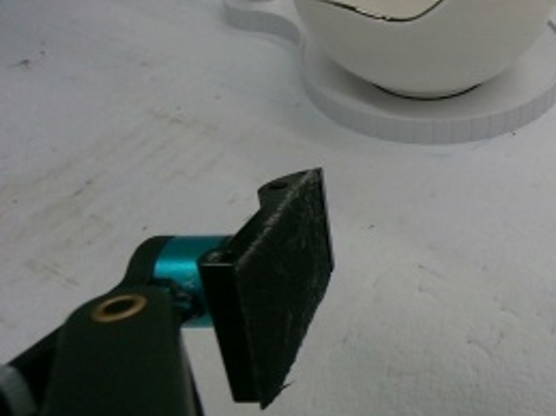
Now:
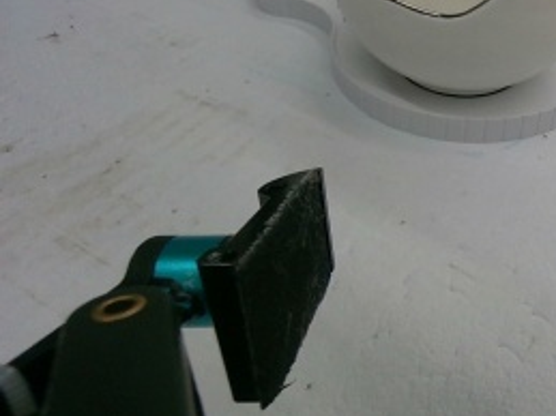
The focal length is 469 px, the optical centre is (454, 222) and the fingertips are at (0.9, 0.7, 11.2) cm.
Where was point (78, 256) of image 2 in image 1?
[48, 278]
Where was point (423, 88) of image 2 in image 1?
[390, 93]
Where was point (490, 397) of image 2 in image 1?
[459, 394]
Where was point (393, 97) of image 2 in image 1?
[361, 104]
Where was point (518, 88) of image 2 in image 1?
[484, 88]
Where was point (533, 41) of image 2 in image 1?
[491, 40]
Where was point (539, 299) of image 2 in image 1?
[508, 294]
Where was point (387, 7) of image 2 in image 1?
[343, 15]
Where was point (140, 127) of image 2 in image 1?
[111, 147]
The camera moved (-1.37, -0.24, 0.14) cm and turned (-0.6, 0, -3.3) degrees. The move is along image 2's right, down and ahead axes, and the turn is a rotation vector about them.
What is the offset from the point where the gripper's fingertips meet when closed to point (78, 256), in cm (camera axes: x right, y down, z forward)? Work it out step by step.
Same point in image 1: (48, 278)
Lens distortion: small
Corrected for the turn = (48, 278) rotated by (0.6, 0, 3.3) degrees = (46, 250)
Parallax in x = 46 - 78 = -32 px
Pixels from centre = 46 - 454 = -408 px
Depth = (focal length * move right - pixels from centre * move ahead) / parallax = (469 * (-1.37) - (-408) * 0.14) / (-32) = (-642.53 - (-57.12)) / (-32) = -585.41 / (-32) = 18.3 cm
Right of the camera: about -14.9 cm
Down from the camera: about 1.4 cm
Offset = (right, down, depth) - fingertips = (-14.9, 1.4, 18.3) - (0.9, 0.7, 11.2) = (-15.8, 0.7, 7.1) cm
Would the fingertips close on that exact spot? no
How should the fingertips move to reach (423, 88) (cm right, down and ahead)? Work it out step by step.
Same point in image 1: (390, 93)
Lens distortion: small
Corrected for the turn = (390, 93) rotated by (0.6, 0, 3.3) degrees = (398, 84)
Parallax in x = 398 - 423 = -25 px
Pixels from centre = 398 - 454 = -56 px
Depth = (focal length * move right - pixels from centre * move ahead) / parallax = (469 * (-1.37) - (-56) * 0.14) / (-25) = (-642.53 - (-7.84)) / (-25) = -634.69 / (-25) = 25.4 cm
Right of the camera = (x - centre x) * depth / focal length = (423 - 454) * 25.4 / 469 = -1.7 cm
Down from the camera = (y - centre y) * depth / focal length = (88 - 222) * 25.4 / 469 = -7.3 cm
Offset = (right, down, depth) - fingertips = (-1.7, -7.3, 25.4) - (0.9, 0.7, 11.2) = (-2.6, -8.0, 14.2) cm
Would the fingertips close on that exact spot? no
